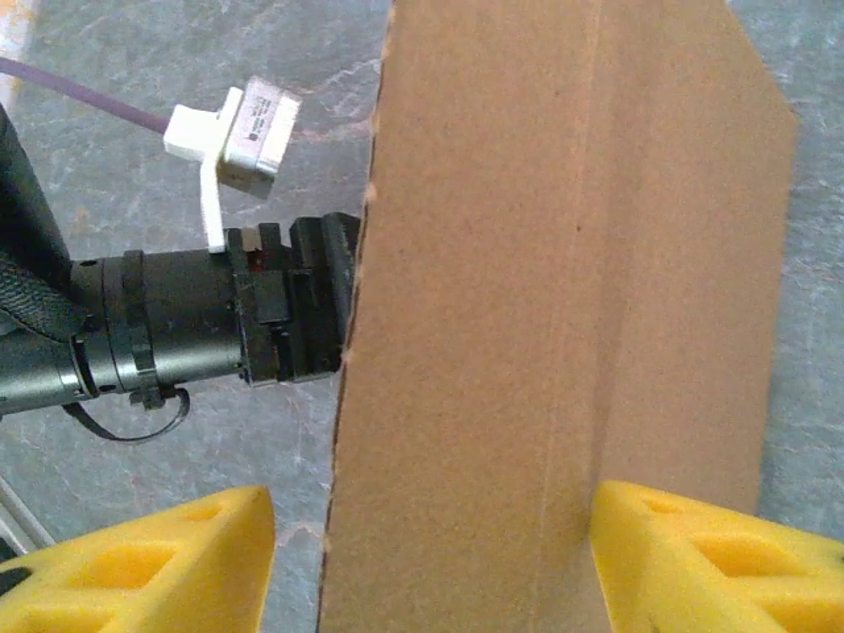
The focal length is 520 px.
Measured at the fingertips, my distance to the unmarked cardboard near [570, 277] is 4.8 cm.
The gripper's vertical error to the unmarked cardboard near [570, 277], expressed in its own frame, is 3.8 cm up.
